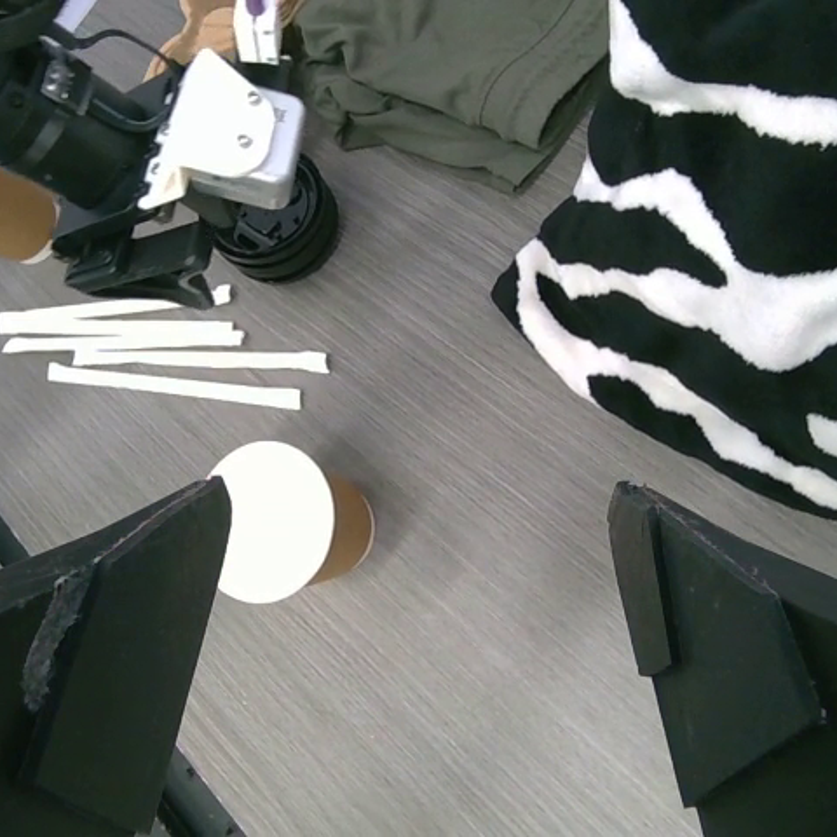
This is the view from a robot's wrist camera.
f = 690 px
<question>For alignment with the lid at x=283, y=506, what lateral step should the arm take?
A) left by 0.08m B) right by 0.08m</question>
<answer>A</answer>
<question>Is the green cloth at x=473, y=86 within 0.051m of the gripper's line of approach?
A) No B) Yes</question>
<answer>A</answer>
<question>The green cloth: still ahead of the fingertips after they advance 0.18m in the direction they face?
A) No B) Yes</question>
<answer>B</answer>
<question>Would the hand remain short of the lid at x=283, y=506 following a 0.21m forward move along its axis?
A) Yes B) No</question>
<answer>B</answer>
